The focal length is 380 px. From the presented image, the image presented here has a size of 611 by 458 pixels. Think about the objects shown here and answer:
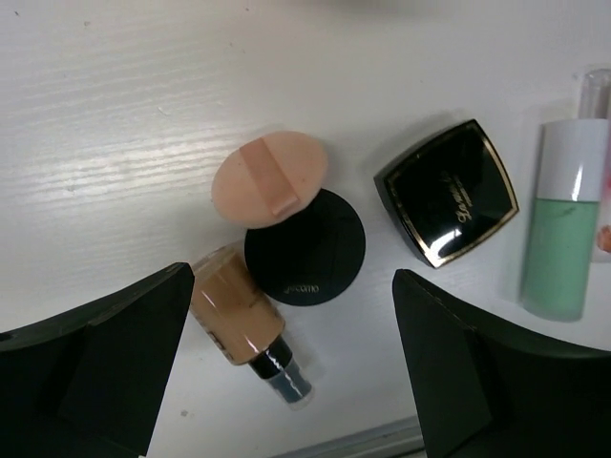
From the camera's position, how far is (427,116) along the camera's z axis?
8.44 inches

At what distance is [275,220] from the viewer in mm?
164

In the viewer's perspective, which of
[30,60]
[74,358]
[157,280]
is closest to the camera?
[74,358]

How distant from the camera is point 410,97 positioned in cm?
21.1

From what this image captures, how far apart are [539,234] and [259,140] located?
0.174 m

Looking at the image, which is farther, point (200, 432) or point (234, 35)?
point (200, 432)

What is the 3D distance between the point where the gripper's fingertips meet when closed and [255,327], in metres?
0.049

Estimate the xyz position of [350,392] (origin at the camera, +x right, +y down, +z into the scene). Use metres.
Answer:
(0.029, 0.101, 0.235)

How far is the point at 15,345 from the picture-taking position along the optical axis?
0.067 metres

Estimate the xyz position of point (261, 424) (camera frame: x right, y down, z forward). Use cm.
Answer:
(-2.7, 11.8, 22.9)

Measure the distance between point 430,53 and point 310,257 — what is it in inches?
5.23

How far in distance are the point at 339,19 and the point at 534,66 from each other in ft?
0.394

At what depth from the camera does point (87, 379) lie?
0.081m

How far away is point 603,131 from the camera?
0.204 metres

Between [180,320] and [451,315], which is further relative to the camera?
[180,320]

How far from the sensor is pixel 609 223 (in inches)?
9.02

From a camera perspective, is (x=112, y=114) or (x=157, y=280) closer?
(x=157, y=280)

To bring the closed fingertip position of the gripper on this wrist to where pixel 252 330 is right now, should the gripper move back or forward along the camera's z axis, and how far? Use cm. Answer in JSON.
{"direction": "forward", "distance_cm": 3.4}

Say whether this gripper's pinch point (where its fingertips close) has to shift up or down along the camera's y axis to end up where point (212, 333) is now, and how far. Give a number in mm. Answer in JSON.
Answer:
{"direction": "down", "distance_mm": 33}

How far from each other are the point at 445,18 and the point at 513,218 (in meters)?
0.125

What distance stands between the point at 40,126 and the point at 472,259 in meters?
0.250

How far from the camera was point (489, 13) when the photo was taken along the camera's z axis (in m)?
0.211

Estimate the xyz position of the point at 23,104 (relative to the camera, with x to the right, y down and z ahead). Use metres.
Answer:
(-0.138, -0.063, 0.181)

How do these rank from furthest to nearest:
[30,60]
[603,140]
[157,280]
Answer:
[603,140] → [30,60] → [157,280]

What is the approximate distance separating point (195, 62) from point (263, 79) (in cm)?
3.6

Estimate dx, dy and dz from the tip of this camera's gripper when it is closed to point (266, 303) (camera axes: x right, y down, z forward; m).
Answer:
(-0.014, 0.020, 0.042)

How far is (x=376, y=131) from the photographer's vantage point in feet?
0.693
